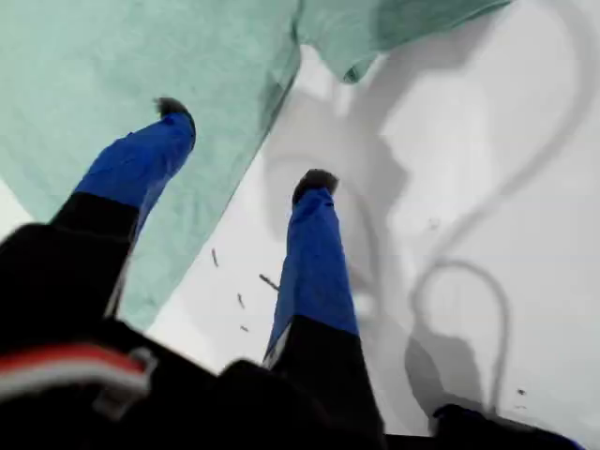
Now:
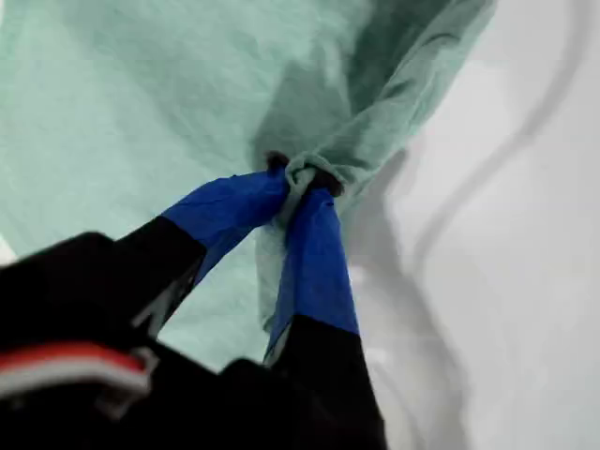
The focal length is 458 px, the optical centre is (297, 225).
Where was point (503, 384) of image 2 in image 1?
[428, 147]
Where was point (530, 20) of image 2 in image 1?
out of view
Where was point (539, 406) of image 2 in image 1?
[468, 160]
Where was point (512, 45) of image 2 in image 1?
out of view
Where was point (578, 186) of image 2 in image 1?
out of view
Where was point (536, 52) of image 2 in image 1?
out of view
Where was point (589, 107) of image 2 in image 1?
out of view
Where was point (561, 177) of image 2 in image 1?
out of view
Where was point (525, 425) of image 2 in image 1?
[458, 189]
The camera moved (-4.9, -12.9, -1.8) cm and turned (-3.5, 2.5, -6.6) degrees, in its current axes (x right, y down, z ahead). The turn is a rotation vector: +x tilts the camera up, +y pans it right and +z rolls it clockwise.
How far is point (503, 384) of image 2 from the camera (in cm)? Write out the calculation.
Match in image 1: (428, 147)
Lens distortion: small
Corrected for the turn = (428, 147) rotated by (3.5, -2.5, 6.6) degrees = (418, 134)
Disparity in y = 134 - 384 = -250 px
Pixels from centre = 134 - 225 = -91 px
Depth = (focal length × move down - pixels from centre × move ahead) / disparity = (458 × (-12.9) - (-91) × (-1.8)) / (-250) = (-5908.2 - 163.8) / (-250) = -6072 / (-250) = 24.3 cm
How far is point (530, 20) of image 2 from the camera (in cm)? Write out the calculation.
Match in image 1: out of view, so can't triangulate
Depth ≈ 18.3 cm
